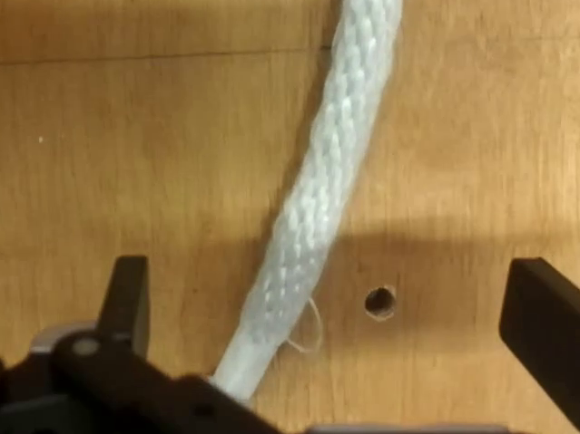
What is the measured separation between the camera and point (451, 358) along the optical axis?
222 mm

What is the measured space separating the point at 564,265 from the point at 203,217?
11.4 centimetres

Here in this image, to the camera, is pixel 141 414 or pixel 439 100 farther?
pixel 439 100

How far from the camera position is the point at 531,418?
0.751 ft

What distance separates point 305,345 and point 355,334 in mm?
16

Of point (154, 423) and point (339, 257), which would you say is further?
point (339, 257)

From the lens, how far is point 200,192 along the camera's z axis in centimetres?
20.2

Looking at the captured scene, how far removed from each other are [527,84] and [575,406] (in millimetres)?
105

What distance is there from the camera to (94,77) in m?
0.19

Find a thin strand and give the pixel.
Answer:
(319, 324)

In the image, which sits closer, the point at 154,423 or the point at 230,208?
the point at 154,423

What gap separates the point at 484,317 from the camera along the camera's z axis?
8.71 inches

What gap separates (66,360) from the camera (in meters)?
0.11

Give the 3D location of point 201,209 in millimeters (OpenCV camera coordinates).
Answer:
(-27, -2, 203)

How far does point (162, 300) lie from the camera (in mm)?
207

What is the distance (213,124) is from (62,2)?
5.7cm

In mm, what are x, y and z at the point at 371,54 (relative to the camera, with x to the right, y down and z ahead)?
(23, -46, 191)

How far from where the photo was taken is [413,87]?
0.678 ft
